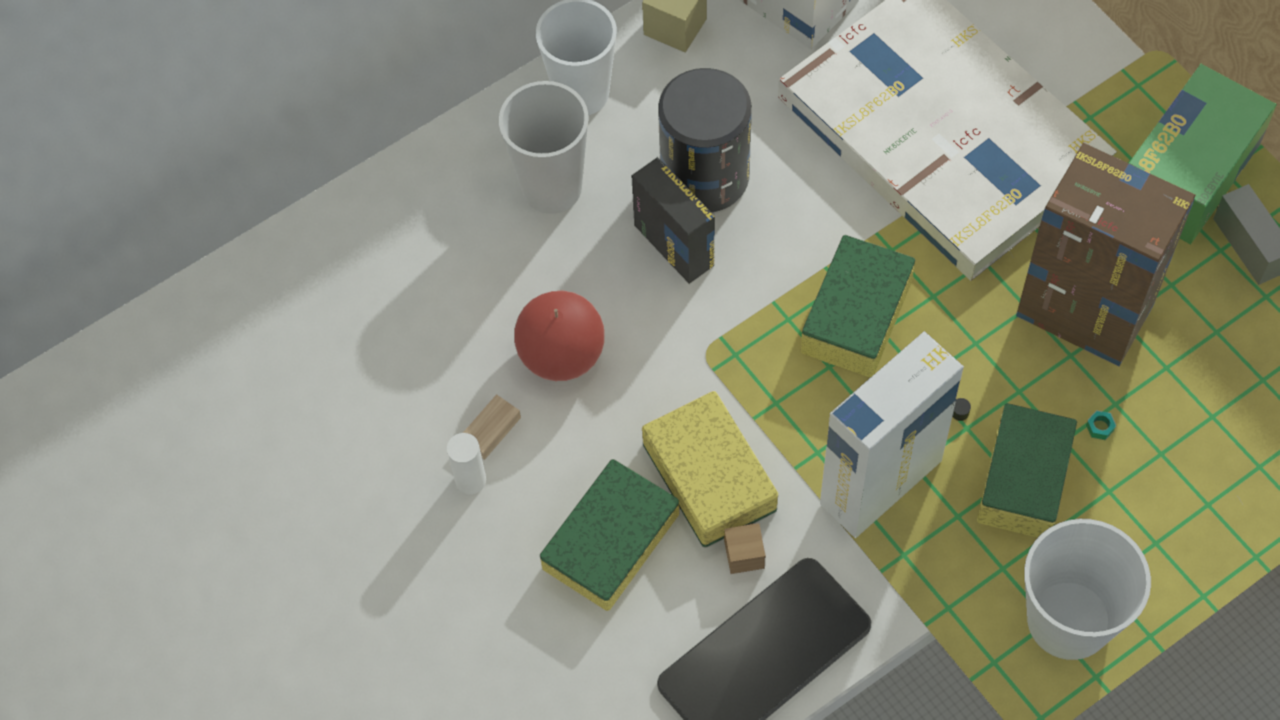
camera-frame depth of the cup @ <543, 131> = 180 cm
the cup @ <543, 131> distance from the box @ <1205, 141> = 53 cm
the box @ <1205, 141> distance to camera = 176 cm
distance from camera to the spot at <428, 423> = 174 cm
